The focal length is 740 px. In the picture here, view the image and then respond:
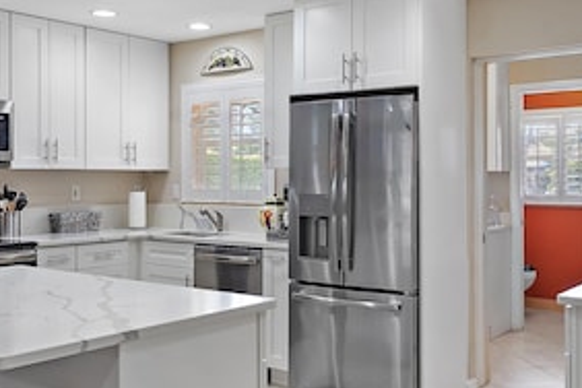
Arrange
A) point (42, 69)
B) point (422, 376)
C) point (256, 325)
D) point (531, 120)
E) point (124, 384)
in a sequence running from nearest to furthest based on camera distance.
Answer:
point (124, 384), point (256, 325), point (422, 376), point (42, 69), point (531, 120)

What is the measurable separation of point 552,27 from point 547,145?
3.23 meters

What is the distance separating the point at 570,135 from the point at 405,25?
363 cm

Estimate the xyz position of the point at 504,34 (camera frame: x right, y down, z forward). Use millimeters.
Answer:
(1255, -943, 4347)

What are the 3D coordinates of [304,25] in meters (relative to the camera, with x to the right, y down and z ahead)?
(0.08, -1.03, 4.48)

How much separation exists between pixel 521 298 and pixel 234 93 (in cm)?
299

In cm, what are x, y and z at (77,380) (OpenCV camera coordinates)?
(-61, 53, 210)

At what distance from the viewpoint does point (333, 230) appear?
427 centimetres

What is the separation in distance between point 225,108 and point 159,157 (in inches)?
29.5

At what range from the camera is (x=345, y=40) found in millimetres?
4294

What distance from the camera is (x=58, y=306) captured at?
2.31 metres

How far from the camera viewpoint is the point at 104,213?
5.97 metres

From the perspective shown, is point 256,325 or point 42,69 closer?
point 256,325

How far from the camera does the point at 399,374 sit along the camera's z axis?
13.4 feet

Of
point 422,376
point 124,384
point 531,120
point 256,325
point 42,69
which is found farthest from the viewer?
point 531,120

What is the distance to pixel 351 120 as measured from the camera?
422 cm

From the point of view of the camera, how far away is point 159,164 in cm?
597

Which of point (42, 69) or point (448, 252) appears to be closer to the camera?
point (448, 252)

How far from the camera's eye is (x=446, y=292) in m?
4.29

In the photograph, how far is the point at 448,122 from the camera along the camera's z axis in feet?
14.1

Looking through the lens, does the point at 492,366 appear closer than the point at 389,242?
No

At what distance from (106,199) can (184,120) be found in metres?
0.91

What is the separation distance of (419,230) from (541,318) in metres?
3.26
